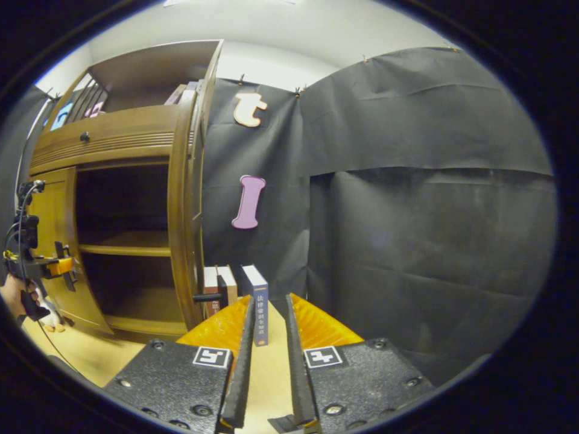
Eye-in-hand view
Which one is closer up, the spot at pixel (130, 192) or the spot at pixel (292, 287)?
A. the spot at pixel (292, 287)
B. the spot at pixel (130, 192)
B
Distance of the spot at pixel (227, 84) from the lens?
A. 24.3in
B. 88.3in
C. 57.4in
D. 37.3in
D
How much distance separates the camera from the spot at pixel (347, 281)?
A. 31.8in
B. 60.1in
A
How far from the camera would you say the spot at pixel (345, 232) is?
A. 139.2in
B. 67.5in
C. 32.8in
C
